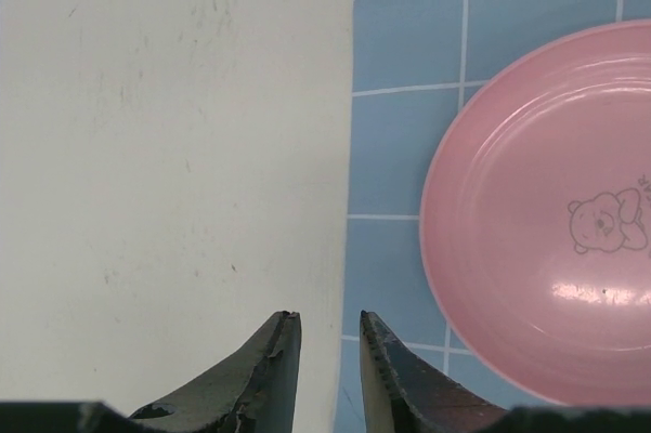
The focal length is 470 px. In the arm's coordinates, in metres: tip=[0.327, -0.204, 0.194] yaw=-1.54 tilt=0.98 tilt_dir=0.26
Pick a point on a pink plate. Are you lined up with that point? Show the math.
Pink plate: at (604, 195)
Going straight down, the gripper lands at: (412, 308)
Gap right in the image ≈ 0.109 m
Gap up in the image ≈ 0.062 m
Image right, in the arm's axes = (cos(yaw), sin(yaw)) = (cos(-1.54), sin(-1.54)) = (0.031, -1.000)
Image up, in the arm's axes = (-sin(yaw), cos(yaw)) = (1.000, 0.031)
Move = gap right × image right + gap up × image up = 0.109 × (0.031, -1.000) + 0.062 × (1.000, 0.031) = (0.065, -0.107) m
Goal = tip + move = (0.327, -0.204) + (0.065, -0.107) = (0.392, -0.311) m
Length of the move = √(0.065² + (-0.107)²) = 0.125 m
Lined up (within 0.02 m)? 0.125 ≥ 0.02, so no
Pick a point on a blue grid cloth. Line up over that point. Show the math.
Blue grid cloth: at (435, 46)
Going straight down, the gripper lands at: (412, 308)
Gap right in the image ≈ 0.020 m
Gap up in the image ≈ 0.165 m
Image right, in the arm's axes = (cos(yaw), sin(yaw)) = (cos(-1.54), sin(-1.54)) = (0.031, -1.000)
Image up, in the arm's axes = (-sin(yaw), cos(yaw)) = (1.000, 0.031)
Move = gap right × image right + gap up × image up = 0.020 × (0.031, -1.000) + 0.165 × (1.000, 0.031) = (0.166, -0.015) m
Goal = tip + move = (0.327, -0.204) + (0.166, -0.015) = (0.493, -0.219) m
Length of the move = √(0.166² + (-0.015)²) = 0.167 m
Lined up to begin with (within 0.02 m)? 0.167 ≥ 0.02, so no
